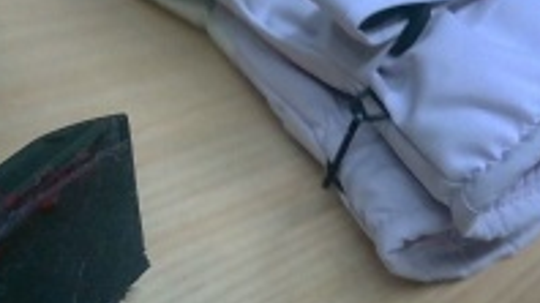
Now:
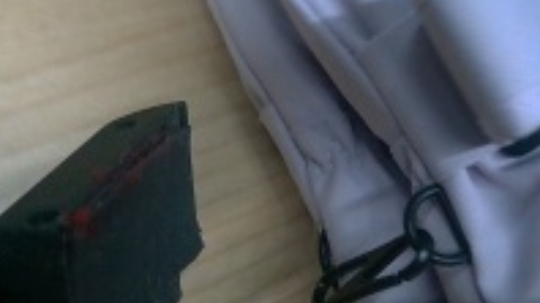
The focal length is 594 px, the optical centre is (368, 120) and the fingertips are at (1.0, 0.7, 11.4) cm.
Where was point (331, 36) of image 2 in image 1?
[295, 43]
